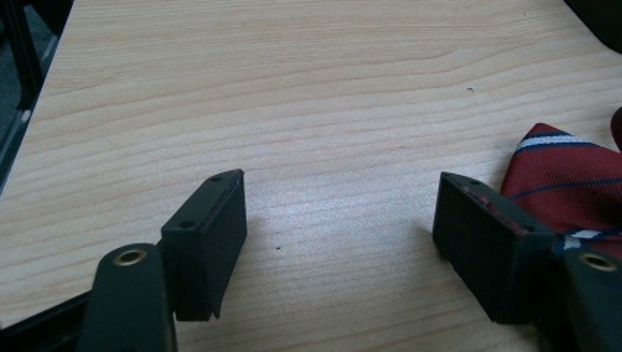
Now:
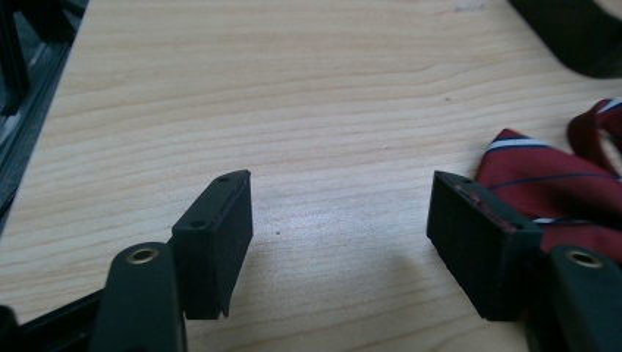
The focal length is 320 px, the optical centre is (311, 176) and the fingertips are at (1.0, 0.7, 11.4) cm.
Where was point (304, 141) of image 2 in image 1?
[308, 141]
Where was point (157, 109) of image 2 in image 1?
[148, 108]
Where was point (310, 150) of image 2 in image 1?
[314, 151]
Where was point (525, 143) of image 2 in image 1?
[563, 140]
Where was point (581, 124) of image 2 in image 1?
out of view
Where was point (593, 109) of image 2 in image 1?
out of view
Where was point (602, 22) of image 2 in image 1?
out of view
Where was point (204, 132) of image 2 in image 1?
[198, 133]
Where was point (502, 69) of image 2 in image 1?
[533, 52]
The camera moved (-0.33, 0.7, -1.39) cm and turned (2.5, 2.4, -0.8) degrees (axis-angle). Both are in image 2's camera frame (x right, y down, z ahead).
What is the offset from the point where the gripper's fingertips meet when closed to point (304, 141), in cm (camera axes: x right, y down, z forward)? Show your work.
In image 1: (308, 141)
Lens distortion: small
Corrected for the turn = (308, 141) rotated by (-2.5, -2.4, 0.8) degrees = (295, 155)
Disparity in y = 155 - 141 = 14 px
Pixels from centre = 155 - 176 = -21 px
Depth = (focal length * move down - pixels from centre * move ahead) / disparity = (320 * 0.7 - (-21) * (-1.39)) / 14 = (224 - 29.19) / 14 = 194.81 / 14 = 13.9 cm
Right of the camera = (x - centre x) * depth / focal length = (304 - 311) * 13.9 / 320 = -0.3 cm
Down from the camera = (y - centre y) * depth / focal length = (141 - 176) * 13.9 / 320 = -1.5 cm
From the fingertips = (right, down, depth) - fingertips = (-0.3, -1.5, 13.9) - (1.0, 0.7, 11.4) = (-1.3, -2.2, 2.5) cm
Between the fingers? no
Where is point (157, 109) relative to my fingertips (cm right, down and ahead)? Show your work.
In image 1: (148, 108)
Lens distortion: small
Corrected for the turn = (148, 108) rotated by (-2.5, -2.4, 0.8) degrees = (133, 119)
Disparity in x = 133 - 157 = -24 px
Pixels from centre = 133 - 311 = -178 px
Depth = (focal length * move right - pixels from centre * move ahead) / disparity = (320 * (-0.33) - (-178) * (-1.39)) / (-24) = (-105.6 - 247.42) / (-24) = -353.02 / (-24) = 14.7 cm
Right of the camera = (x - centre x) * depth / focal length = (157 - 311) * 14.7 / 320 = -7.1 cm
Down from the camera = (y - centre y) * depth / focal length = (109 - 176) * 14.7 / 320 = -3.1 cm
From the fingertips = (right, down, depth) - fingertips = (-7.1, -3.1, 14.7) - (1.0, 0.7, 11.4) = (-8.1, -3.8, 3.3) cm
Between the fingers? no
